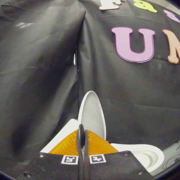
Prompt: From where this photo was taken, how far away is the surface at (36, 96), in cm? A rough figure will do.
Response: 36

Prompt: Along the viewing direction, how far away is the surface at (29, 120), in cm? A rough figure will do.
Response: 33

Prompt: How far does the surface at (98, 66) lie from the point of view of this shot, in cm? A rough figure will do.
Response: 60

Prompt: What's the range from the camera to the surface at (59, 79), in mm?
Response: 478

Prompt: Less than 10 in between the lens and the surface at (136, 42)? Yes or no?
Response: no

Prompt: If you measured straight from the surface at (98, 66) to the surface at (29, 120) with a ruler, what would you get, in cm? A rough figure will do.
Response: 54

